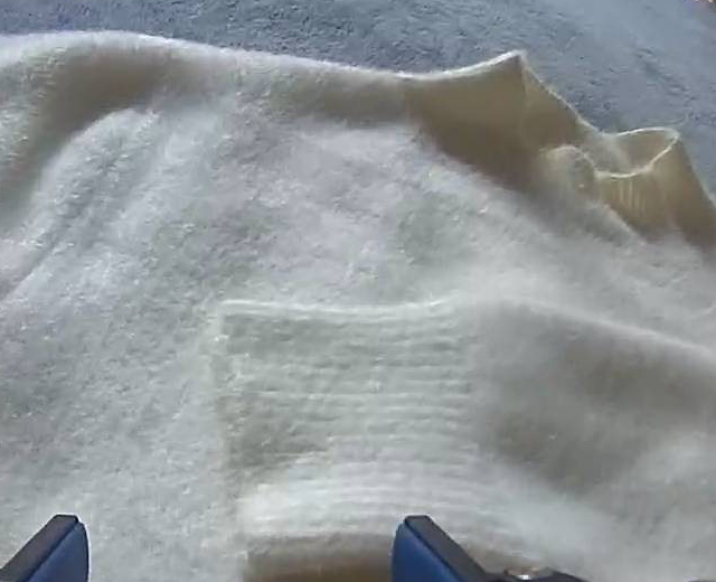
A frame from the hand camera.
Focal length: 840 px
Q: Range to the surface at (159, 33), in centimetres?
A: About 35 cm from the camera.
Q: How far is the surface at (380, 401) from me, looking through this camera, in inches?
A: It's about 8 in away.
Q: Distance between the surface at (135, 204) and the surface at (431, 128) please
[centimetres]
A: 15 cm or so.
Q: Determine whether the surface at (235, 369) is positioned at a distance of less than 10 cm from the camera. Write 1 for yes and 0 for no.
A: 0
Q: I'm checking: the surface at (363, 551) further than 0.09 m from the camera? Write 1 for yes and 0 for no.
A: 1
